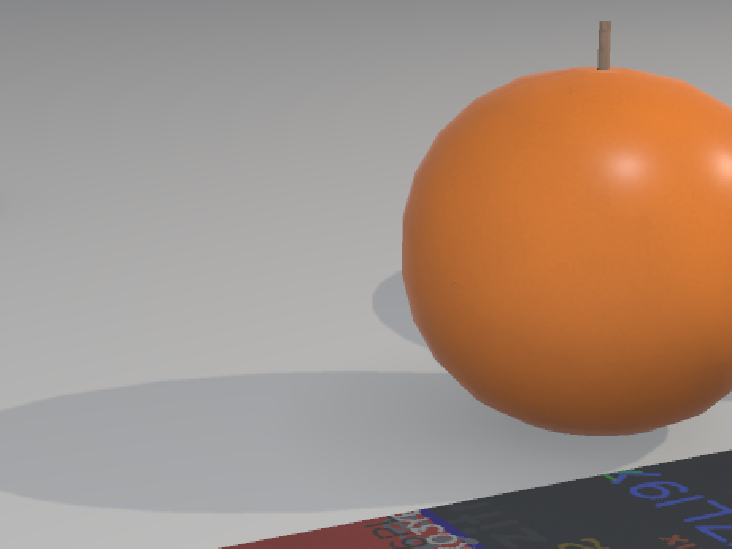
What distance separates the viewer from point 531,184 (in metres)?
0.32

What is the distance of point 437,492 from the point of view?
0.32m

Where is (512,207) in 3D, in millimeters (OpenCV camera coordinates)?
(28, -13, 322)

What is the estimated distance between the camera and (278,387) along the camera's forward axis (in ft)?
1.27

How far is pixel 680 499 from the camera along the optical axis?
0.906 ft

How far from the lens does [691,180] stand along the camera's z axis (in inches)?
12.60

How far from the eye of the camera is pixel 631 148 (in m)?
0.32

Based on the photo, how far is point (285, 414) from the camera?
367 mm

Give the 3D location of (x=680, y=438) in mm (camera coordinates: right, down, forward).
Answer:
(67, 35, 356)

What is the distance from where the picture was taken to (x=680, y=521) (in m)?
0.27

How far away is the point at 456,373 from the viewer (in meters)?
0.35
